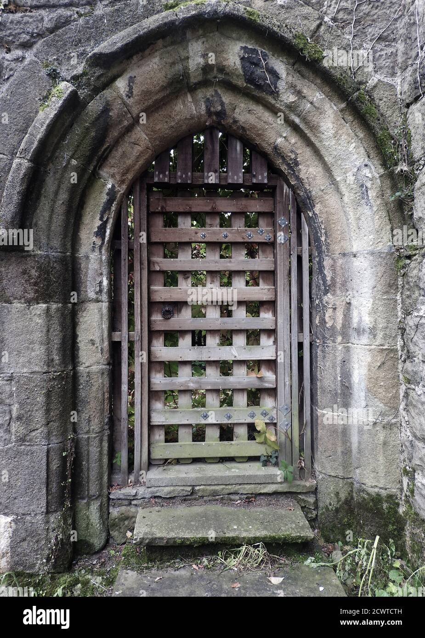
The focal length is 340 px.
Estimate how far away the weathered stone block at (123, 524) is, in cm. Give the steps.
Edge pixels: (123, 505), (123, 543)
Real size ≈ 25.3 cm
Size in the image = 543 − 505 = 38 px
Distance = focal length × real size / size in the image = 340 × 25.3 / 38 = 226.4 cm
